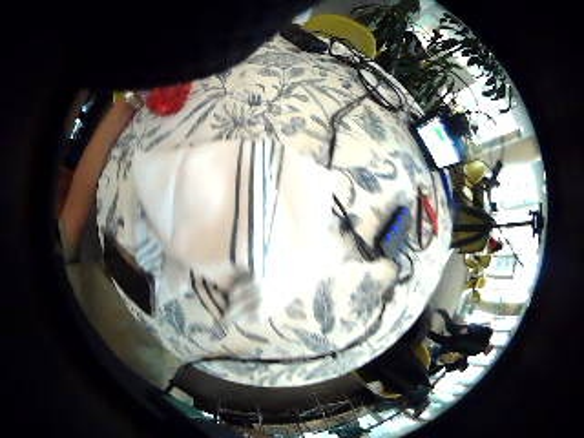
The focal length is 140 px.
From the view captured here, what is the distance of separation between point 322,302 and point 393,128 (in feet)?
1.097

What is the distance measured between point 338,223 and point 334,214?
0.013 meters

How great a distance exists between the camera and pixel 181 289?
11.7 centimetres

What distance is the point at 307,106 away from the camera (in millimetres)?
170

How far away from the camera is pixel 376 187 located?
0.191m

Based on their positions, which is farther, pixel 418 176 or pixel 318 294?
pixel 418 176

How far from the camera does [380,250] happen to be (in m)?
0.181

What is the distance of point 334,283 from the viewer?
0.170 m

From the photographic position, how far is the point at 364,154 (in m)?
0.186

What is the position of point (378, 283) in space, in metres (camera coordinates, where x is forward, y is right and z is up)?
(0.191, 0.137, -0.122)

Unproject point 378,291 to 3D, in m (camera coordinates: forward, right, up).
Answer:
(0.191, 0.140, -0.137)

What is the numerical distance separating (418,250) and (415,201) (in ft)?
0.335

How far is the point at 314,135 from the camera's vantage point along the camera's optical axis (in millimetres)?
169

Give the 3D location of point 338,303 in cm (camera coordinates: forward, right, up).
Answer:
(17.2, 6.1, -13.6)

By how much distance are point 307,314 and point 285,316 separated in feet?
0.100

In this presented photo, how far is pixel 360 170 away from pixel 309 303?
198 mm

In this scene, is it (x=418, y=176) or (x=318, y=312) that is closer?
(x=318, y=312)

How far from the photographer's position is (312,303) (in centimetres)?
16.2

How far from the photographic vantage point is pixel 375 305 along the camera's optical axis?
190mm

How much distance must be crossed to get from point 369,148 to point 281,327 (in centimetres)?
29.4

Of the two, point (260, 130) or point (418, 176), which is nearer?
point (260, 130)
